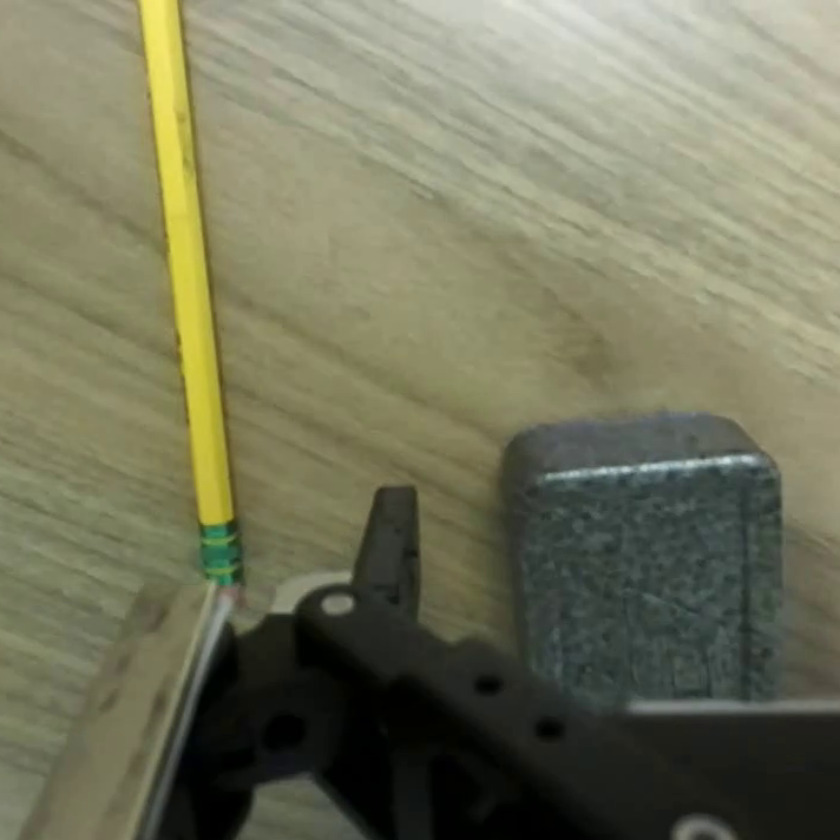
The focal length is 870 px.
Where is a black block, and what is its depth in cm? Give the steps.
Location: (651, 577)
Endpoints: (507, 562), (781, 554)
Size in pixels = √((781 - 507)² + (562 - 554)²) = 274 px
Actual size ≈ 5.5 cm
Depth = focal length × actual size / size in pixels = 870 × 5.5 / 274 = 17.5 cm
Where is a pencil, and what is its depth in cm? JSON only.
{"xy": [191, 294], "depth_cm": 18.0}
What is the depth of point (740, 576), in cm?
17.4
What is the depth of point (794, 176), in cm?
17.7
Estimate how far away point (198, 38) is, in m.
0.170
